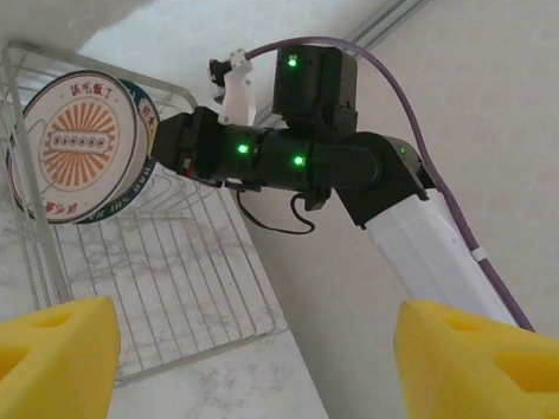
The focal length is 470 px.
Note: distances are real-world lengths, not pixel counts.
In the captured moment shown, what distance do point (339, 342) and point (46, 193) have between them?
0.535 m

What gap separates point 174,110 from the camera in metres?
0.754

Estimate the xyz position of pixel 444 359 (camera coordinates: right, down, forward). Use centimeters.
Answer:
(2.6, 2.3, 7.6)

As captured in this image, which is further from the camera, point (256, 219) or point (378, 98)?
point (256, 219)

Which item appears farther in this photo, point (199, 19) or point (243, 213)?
point (243, 213)

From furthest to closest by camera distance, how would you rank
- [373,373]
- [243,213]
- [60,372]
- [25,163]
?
1. [243,213]
2. [373,373]
3. [25,163]
4. [60,372]

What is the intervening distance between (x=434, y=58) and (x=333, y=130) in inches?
17.32

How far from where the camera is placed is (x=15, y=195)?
1.661ft

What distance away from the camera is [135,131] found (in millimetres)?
483

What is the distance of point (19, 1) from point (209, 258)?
1.431ft

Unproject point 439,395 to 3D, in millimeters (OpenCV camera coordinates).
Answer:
(26, 30, 78)

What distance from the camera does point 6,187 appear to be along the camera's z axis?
1.725ft

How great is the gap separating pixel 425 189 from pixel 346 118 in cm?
9.2

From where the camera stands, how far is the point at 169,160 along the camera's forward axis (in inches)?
17.59

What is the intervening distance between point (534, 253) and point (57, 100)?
0.649m

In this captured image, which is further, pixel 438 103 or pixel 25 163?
pixel 438 103

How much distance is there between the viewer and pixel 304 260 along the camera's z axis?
0.858 meters

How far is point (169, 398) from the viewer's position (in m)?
0.552

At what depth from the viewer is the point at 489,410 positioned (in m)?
0.062

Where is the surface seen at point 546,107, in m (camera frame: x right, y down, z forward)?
(0.367, -0.141, 0.646)

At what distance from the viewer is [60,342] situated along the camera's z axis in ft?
0.235

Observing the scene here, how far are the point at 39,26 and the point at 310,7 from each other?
379 millimetres

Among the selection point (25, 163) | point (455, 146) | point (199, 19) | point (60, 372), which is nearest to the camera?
point (60, 372)
